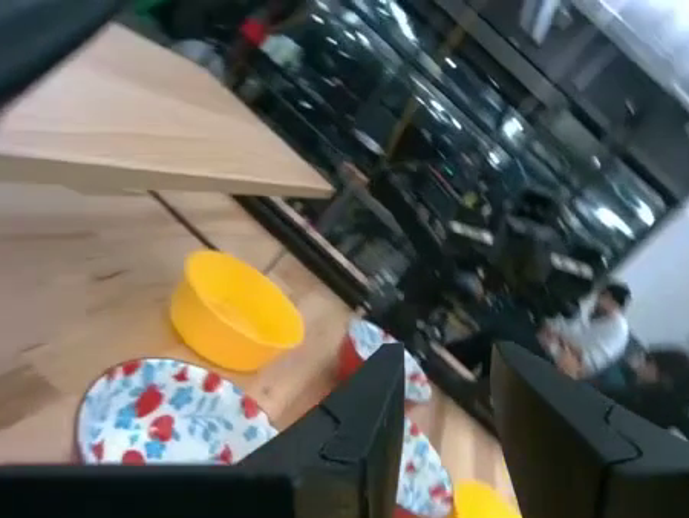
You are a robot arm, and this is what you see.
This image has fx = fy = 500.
Prompt: how much to move the arm left or right and up or down so it lines up with the floral bowl @ <167, 414>
Use cm. Return JSON. Count left and up as positive.
Response: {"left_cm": 15.1, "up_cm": -11.7}

Prompt: would 20 cm of forward travel leave the gripper short of the floral bowl @ <167, 414>
Return JSON.
Response: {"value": false}

